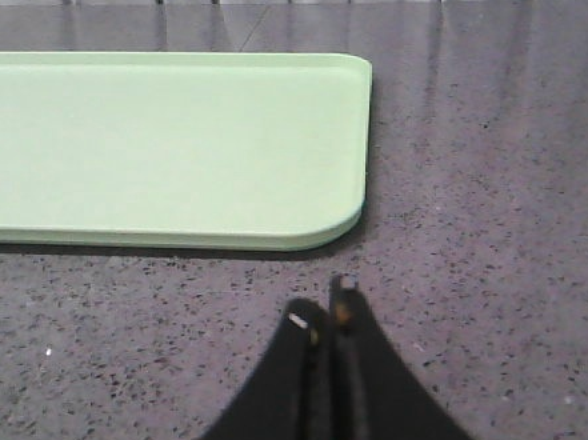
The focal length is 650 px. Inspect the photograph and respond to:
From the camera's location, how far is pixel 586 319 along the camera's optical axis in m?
0.24

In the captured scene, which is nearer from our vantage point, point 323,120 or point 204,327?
point 204,327

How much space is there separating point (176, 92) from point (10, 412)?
11.41 inches

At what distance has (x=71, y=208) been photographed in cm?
32.8

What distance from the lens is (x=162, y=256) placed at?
29.4 centimetres

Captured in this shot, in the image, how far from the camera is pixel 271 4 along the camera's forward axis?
72.0cm

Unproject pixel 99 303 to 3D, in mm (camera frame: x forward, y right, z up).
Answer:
(268, -77, -33)

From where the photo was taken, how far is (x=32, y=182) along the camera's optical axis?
1.163ft

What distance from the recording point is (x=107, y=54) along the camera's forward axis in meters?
0.52

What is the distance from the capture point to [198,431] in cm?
21.0

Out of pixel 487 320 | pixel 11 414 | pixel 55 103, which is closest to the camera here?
pixel 11 414

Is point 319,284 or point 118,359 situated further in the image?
point 319,284

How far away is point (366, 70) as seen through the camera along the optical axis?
0.48m

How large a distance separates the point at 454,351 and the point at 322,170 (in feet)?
0.48

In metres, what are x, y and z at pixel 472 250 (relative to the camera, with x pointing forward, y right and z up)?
(0.286, 0.078, -0.013)

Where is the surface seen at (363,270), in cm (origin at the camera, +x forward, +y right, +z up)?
(27.7, 2.9, -2.1)

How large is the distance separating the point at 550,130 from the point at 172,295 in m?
0.25

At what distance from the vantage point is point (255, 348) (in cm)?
24.1

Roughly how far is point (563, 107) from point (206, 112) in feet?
0.77

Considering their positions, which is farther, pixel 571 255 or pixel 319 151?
pixel 319 151

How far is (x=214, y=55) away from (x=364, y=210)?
9.76 inches

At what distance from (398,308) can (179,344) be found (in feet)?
0.27

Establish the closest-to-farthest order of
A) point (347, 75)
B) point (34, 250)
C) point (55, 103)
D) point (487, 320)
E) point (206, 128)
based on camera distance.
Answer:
point (487, 320), point (34, 250), point (206, 128), point (55, 103), point (347, 75)
